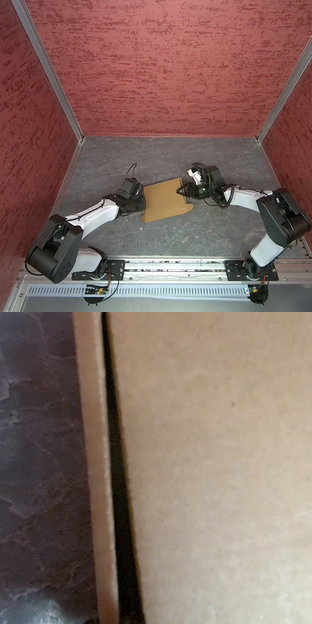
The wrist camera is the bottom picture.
How much distance lies between point (0, 471) and point (217, 339), point to point? Give it in m. Leave out the unit. -> 0.075
What's the depth to point (217, 339)? Give it in m. Leave out the unit. -> 0.093
Would you say point (0, 471) lies more than 0.2 m from where the camera is? -> No.
What distance is point (85, 579) from the camera at? Give it in m. Leave out the unit. -> 0.125
